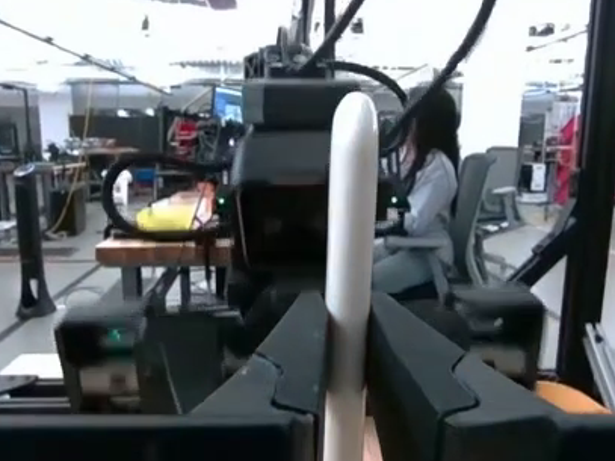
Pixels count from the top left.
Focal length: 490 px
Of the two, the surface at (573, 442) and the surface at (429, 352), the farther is the surface at (429, 352).
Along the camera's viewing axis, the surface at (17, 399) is fifty-nine centimetres out.
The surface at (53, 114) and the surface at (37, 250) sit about two hundred fifty-nine centimetres from each other.
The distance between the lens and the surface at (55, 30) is five hundred five centimetres.
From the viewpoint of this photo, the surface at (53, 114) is five hundred thirty-six centimetres away.
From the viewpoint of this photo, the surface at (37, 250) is three hundred forty centimetres away.
